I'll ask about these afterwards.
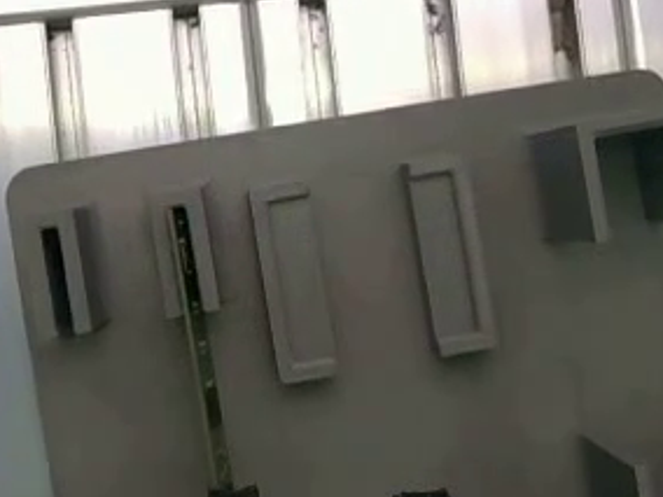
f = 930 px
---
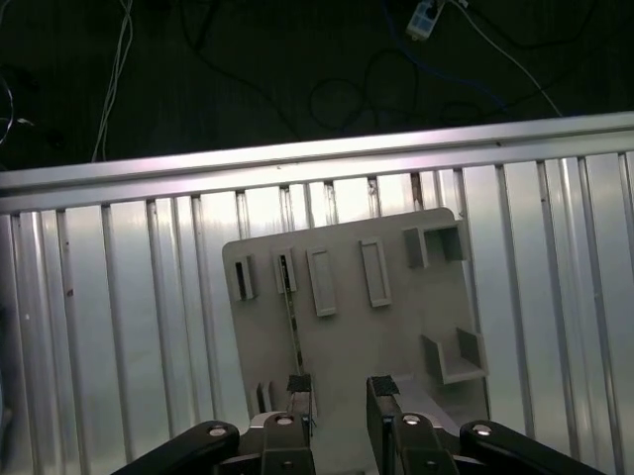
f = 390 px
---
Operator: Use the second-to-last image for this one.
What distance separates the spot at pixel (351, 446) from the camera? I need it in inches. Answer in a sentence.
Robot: In camera coordinates, the spot at pixel (351, 446) has a depth of 11.3 in.
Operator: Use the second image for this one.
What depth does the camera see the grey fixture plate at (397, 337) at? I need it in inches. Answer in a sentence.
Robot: The grey fixture plate at (397, 337) lies at roughly 13.6 in from the camera.
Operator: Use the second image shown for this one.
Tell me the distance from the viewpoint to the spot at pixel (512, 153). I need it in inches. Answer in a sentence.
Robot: Looking through the camera, the spot at pixel (512, 153) is about 14.2 in away.
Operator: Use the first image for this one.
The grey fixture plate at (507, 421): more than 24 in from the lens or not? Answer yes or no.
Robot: no
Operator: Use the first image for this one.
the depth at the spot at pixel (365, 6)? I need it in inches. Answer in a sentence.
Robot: The image puts the spot at pixel (365, 6) at a depth of 11.4 in.
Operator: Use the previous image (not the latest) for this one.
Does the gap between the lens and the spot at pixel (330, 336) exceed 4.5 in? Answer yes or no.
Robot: yes
